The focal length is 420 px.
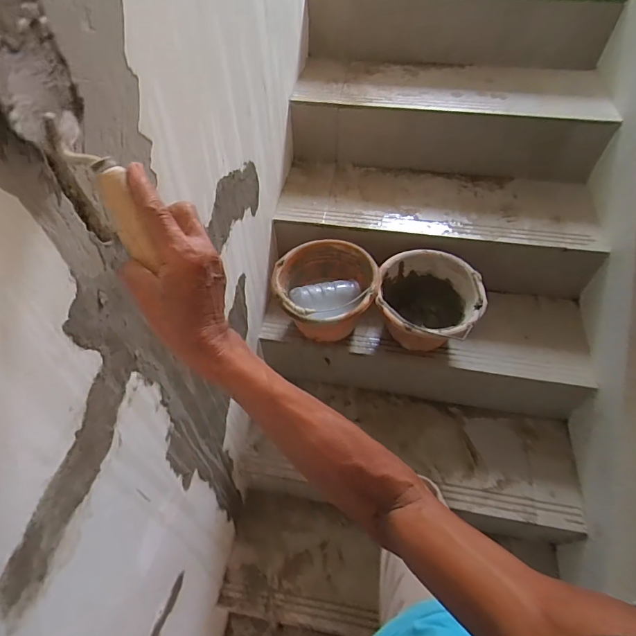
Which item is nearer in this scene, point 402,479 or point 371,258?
point 402,479

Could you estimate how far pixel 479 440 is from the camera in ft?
3.50

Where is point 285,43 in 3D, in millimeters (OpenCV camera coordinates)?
(-76, -650, 993)

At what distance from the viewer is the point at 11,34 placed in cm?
28.3

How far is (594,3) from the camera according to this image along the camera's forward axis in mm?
1046

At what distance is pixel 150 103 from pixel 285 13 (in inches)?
26.58

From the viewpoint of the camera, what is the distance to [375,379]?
111.6cm

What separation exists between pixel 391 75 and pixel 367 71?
0.07m

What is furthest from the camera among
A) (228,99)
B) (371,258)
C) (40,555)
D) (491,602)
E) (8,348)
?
(371,258)

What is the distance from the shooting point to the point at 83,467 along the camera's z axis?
17.28 inches

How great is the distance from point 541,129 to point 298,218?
684 mm

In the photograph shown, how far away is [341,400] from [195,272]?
0.83m

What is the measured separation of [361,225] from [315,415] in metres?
0.78

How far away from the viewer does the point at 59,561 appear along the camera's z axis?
0.42 m

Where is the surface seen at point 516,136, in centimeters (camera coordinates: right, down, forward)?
(53.7, -49.0, 113.4)

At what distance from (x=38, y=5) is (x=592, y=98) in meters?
1.22

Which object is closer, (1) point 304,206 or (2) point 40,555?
(2) point 40,555

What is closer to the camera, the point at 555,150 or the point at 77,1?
the point at 77,1

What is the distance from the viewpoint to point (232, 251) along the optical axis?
807 millimetres

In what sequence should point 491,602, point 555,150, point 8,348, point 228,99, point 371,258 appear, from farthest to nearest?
1. point 555,150
2. point 371,258
3. point 228,99
4. point 8,348
5. point 491,602

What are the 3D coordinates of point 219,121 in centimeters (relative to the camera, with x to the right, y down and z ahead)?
(-15.8, -31.4, 66.9)

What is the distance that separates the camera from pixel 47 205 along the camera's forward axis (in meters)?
0.35

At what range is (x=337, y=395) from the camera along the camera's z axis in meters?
1.11
